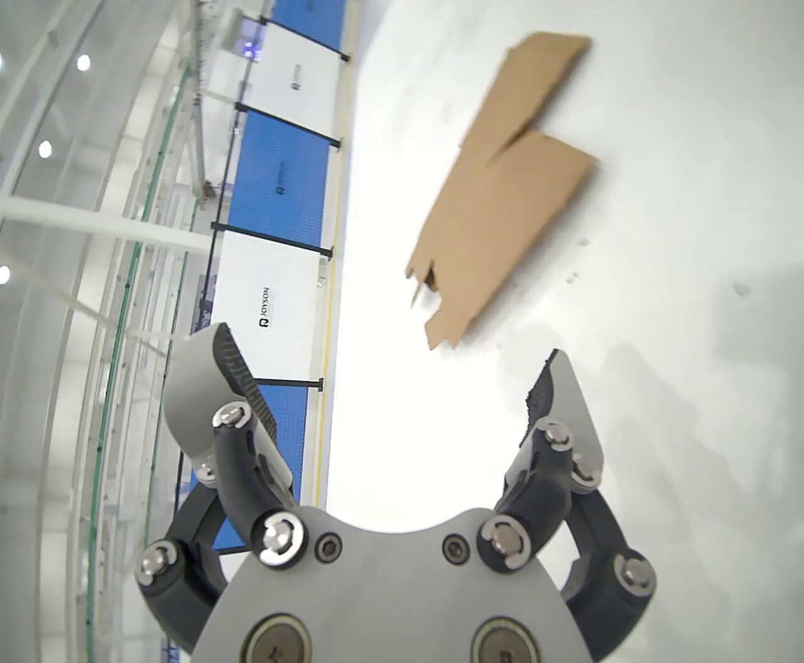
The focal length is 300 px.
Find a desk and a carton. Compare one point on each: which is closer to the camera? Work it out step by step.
Desk: pixel (679, 326), depth: about 12.5 cm
Carton: pixel (504, 200), depth: about 20.8 cm
Comparison: 12.5 < 20.8
Closer: desk
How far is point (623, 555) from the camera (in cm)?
6.8
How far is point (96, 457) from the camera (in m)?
4.162
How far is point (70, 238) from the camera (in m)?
3.939
